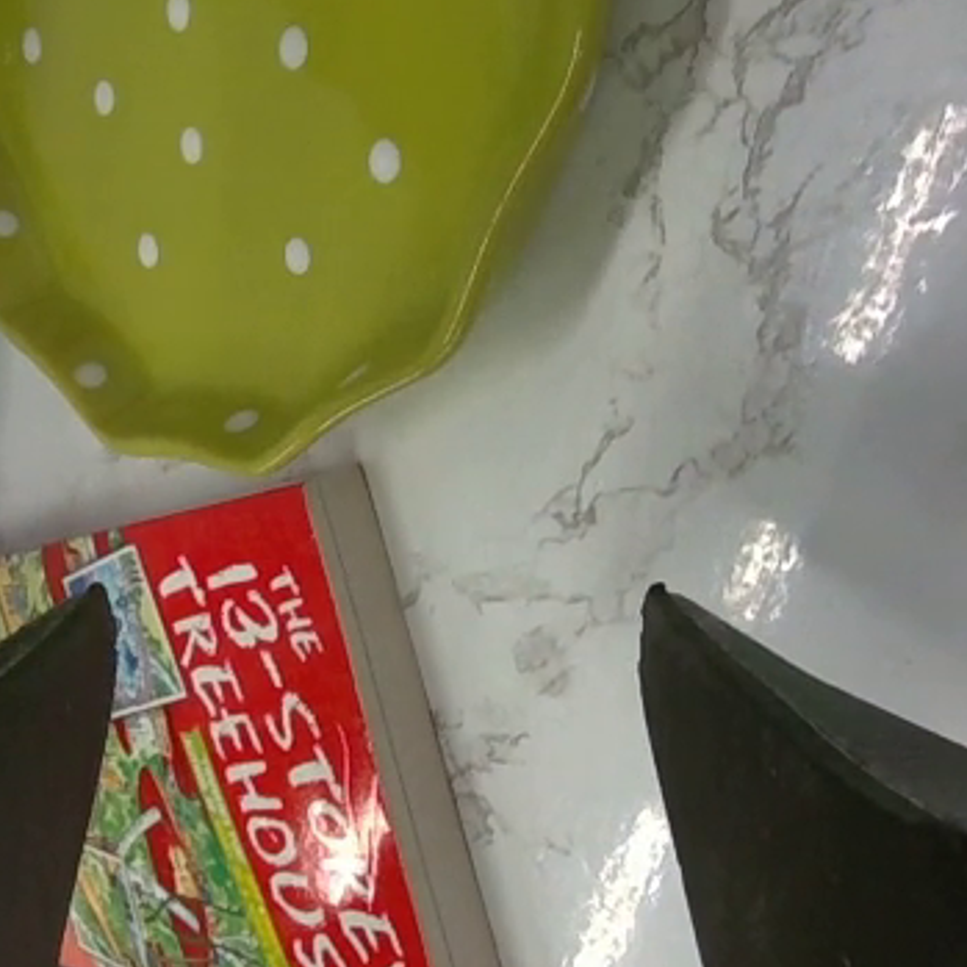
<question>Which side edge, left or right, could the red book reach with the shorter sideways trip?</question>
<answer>Left.</answer>
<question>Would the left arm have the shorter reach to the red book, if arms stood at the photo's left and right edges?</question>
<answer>Yes.</answer>
